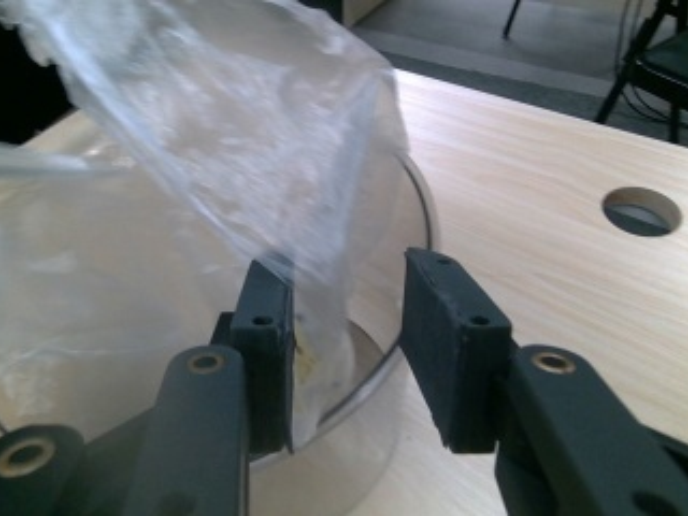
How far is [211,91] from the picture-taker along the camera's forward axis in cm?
18.1

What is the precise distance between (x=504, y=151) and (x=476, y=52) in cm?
148.8

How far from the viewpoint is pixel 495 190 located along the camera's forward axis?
378mm

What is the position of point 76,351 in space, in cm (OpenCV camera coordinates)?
(-10.8, 3.8, 18.0)

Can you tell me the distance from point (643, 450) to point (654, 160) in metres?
0.399

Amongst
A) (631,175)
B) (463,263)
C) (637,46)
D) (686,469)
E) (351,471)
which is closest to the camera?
(686,469)

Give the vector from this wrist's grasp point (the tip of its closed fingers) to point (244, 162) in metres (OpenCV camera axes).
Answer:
(-0.037, -0.041, 0.055)

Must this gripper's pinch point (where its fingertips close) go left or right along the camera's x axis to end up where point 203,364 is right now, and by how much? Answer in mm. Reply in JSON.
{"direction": "left", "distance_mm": 21}

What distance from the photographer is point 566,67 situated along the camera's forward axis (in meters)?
1.574

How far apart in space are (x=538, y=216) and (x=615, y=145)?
0.346ft

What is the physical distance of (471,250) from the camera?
0.343 metres

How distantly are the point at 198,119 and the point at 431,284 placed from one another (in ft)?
0.416

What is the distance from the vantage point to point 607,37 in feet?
5.418

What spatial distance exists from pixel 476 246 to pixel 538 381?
0.944ft

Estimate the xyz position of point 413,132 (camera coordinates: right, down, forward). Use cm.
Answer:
(6.3, -11.5, 43.1)

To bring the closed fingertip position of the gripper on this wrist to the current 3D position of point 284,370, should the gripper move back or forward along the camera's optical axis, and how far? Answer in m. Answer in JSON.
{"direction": "back", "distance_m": 0.036}

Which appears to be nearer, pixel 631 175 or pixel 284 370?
pixel 284 370

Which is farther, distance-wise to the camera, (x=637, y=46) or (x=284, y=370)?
(x=637, y=46)

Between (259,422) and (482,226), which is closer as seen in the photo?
(259,422)

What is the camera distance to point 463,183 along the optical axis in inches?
15.18

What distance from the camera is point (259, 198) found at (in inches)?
6.31

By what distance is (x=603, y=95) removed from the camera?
1452 millimetres

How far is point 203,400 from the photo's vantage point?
0.059 metres

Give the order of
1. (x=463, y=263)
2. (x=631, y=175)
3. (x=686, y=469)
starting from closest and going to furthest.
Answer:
(x=686, y=469) → (x=463, y=263) → (x=631, y=175)

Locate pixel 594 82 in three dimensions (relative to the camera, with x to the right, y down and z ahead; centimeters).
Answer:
(77.4, -54.4, 150.3)

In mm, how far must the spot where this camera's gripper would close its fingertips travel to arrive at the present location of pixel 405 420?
185
